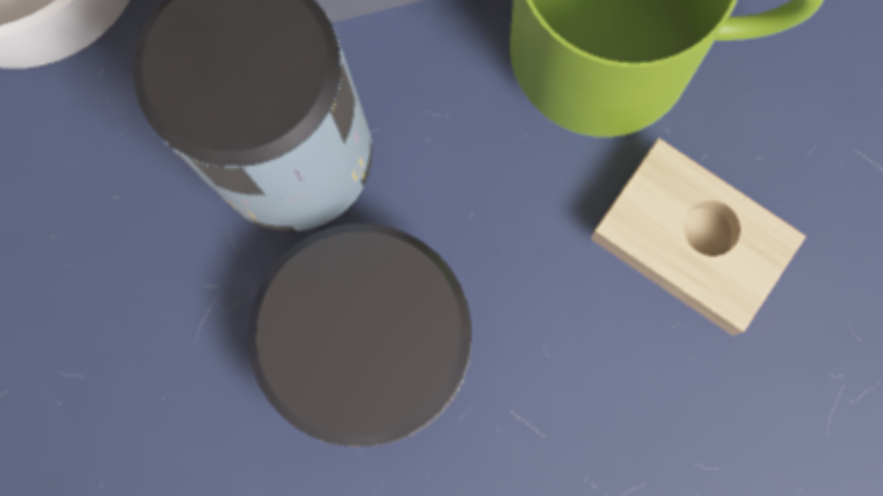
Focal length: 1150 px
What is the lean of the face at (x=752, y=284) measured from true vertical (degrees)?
90 degrees
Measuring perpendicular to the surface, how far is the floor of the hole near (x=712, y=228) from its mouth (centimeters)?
1.7 cm
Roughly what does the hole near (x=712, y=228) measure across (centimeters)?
2.3 cm
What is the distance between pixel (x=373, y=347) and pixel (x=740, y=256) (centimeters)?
14.9 cm
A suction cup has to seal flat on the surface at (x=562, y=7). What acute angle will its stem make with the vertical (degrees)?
0 degrees
